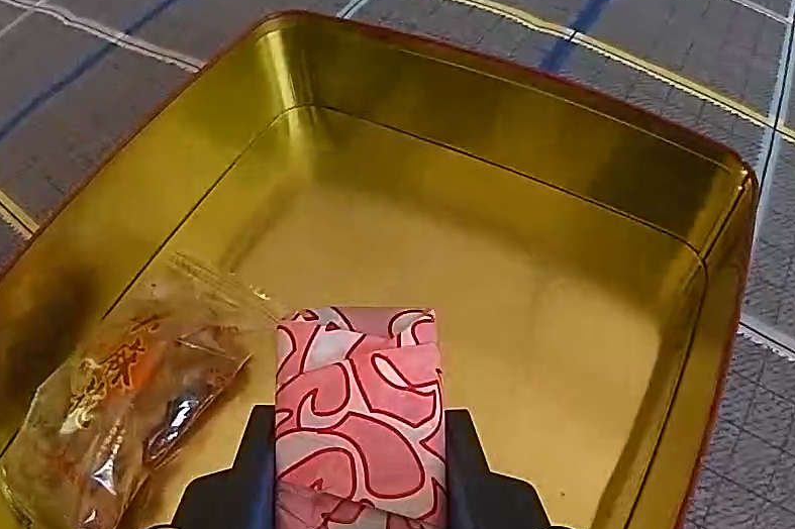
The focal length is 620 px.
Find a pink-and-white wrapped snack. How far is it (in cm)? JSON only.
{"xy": [361, 390], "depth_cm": 10.8}
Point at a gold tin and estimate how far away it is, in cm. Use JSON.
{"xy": [517, 147], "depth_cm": 20.9}
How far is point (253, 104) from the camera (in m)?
0.222
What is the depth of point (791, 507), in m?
0.143
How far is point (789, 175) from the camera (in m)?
0.211
